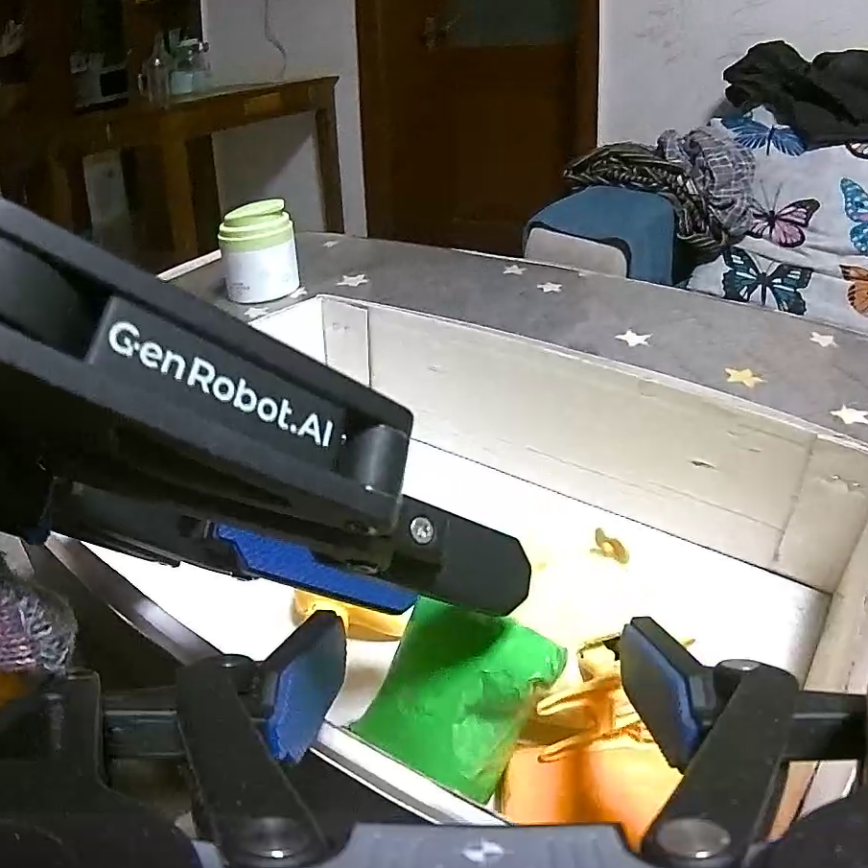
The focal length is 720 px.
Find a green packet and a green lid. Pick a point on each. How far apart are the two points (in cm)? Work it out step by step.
Green packet: pixel (463, 687), depth: about 17.3 cm
Green lid: pixel (261, 223), depth: about 52.4 cm
Offset in the image plane: about 29.5 cm
Depth offset = 52.4 - 17.3 = 35.1 cm
Distance = sqrt(offset in the image plane^2 + depth offset^2) = sqrt(29.5^2 + 35.1^2) = 45.9 cm
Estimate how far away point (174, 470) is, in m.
0.089
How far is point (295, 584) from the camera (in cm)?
17.5
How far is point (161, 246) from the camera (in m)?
3.143
